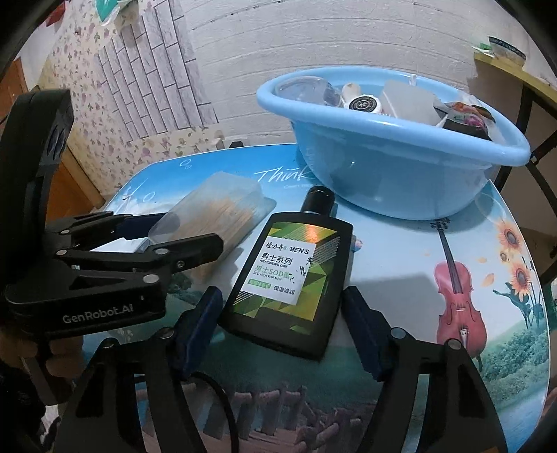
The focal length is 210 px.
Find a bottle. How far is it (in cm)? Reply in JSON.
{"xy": [283, 301], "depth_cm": 10.6}
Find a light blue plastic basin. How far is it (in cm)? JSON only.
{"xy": [401, 169], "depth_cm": 10.2}
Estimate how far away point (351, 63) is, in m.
0.426
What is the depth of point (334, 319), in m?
0.101
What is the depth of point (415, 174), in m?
0.101
